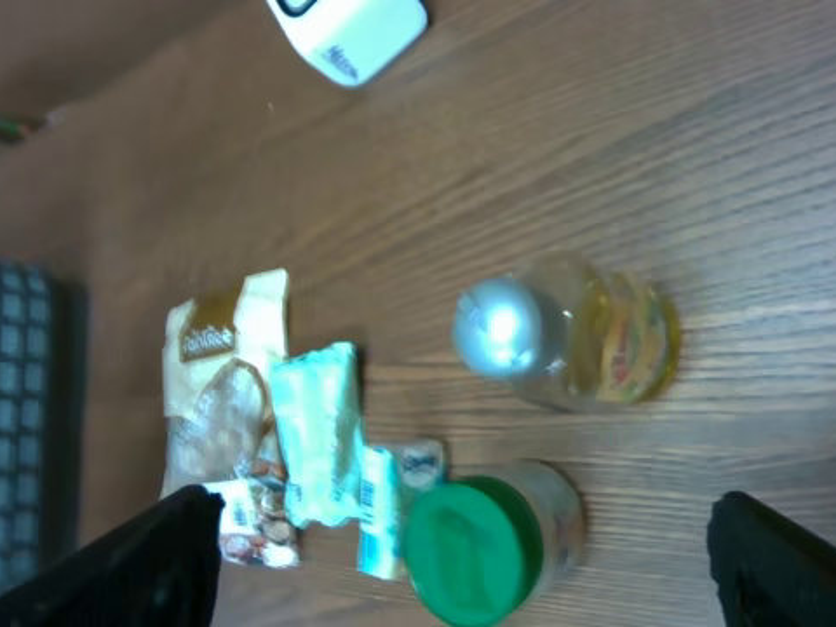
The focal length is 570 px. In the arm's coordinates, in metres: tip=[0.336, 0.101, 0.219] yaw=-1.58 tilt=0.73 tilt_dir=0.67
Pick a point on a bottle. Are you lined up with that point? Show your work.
Bottle: pixel (566, 331)
Spot straight below the gripper: (698, 423)
Offset right in the image ≈ -0.017 m
Offset up in the image ≈ 0.038 m
Image right, in the arm's axes = (cos(yaw), sin(yaw)) = (cos(-1.58), sin(-1.58)) = (-0.009, -1.000)
Image up, in the arm's axes = (-sin(yaw), cos(yaw)) = (1.000, -0.009)
Move = offset right × image right + offset up × image up = -0.017 × (-0.009, -1.000) + 0.038 × (1.000, -0.009) = (0.038, 0.017) m
New position = tip + move = (0.336, 0.101) + (0.038, 0.017) = (0.374, 0.118) m
Distance to move = √(0.038² + 0.017²) = 0.042 m
Lined up (within 0.02 m)? 0.042 ≥ 0.02, so no
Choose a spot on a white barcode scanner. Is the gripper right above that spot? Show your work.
White barcode scanner: pixel (347, 33)
Spot straight below the gripper: (698, 423)
Offset right in the image ≈ -0.215 m
Offset up in the image ≈ 0.261 m
Image right, in the arm's axes = (cos(yaw), sin(yaw)) = (cos(-1.58), sin(-1.58)) = (-0.009, -1.000)
Image up, in the arm's axes = (-sin(yaw), cos(yaw)) = (1.000, -0.009)
Move = offset right × image right + offset up × image up = -0.215 × (-0.009, -1.000) + 0.261 × (1.000, -0.009) = (0.263, 0.213) m
New position = tip + move = (0.336, 0.101) + (0.263, 0.213) = (0.599, 0.314) m
Distance to move = √(0.263² + 0.213²) = 0.338 m
Lined up (within 0.02 m)? 0.338 ≥ 0.02, so no
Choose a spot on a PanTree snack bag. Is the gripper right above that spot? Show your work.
PanTree snack bag: pixel (227, 328)
Spot straight below the gripper: (698, 423)
Offset right in the image ≈ -0.360 m
Offset up in the image ≈ 0.062 m
Image right, in the arm's axes = (cos(yaw), sin(yaw)) = (cos(-1.58), sin(-1.58)) = (-0.009, -1.000)
Image up, in the arm's axes = (-sin(yaw), cos(yaw)) = (1.000, -0.009)
Move = offset right × image right + offset up × image up = -0.360 × (-0.009, -1.000) + 0.062 × (1.000, -0.009) = (0.065, 0.359) m
New position = tip + move = (0.336, 0.101) + (0.065, 0.359) = (0.401, 0.460) m
Distance to move = √(0.065² + 0.359²) = 0.365 m
Lined up (within 0.02 m)? 0.365 ≥ 0.02, so no
